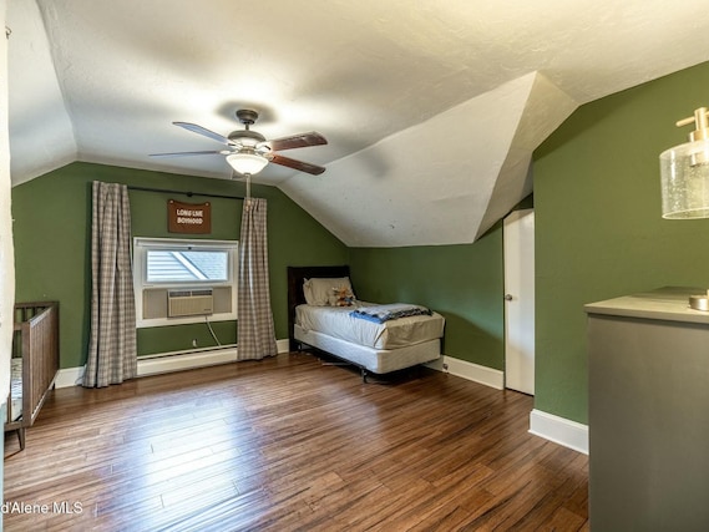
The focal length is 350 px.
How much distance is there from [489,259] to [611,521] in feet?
8.95

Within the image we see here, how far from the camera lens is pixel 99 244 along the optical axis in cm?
373

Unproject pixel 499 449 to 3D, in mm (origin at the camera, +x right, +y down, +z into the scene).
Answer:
(1003, 1274, 2425)

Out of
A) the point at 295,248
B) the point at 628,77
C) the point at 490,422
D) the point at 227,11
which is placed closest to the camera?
the point at 227,11

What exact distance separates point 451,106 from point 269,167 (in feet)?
7.75

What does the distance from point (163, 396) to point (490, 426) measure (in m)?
3.00

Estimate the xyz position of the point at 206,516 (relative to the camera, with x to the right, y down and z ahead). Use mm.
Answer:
(-765, 1291, 1789)

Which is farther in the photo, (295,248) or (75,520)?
(295,248)

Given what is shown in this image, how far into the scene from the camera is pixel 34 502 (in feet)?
6.15

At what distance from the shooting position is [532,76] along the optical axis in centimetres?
207

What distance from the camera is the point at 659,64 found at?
1.96 meters

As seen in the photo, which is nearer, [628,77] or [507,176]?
[628,77]

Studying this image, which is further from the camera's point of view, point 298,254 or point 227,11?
point 298,254

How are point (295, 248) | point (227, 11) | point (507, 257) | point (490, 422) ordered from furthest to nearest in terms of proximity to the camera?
point (295, 248), point (507, 257), point (490, 422), point (227, 11)

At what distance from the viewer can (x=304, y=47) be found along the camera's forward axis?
182 centimetres

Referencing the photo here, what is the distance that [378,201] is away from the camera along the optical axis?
406 cm

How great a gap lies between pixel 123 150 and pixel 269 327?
104 inches

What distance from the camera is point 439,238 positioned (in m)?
4.11

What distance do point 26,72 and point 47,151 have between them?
1487 millimetres

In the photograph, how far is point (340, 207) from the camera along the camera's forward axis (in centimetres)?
461

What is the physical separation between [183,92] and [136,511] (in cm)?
246

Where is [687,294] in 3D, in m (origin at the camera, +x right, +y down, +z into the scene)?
(1.42, 0.12, 1.49)

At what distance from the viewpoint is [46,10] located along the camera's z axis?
5.09 ft
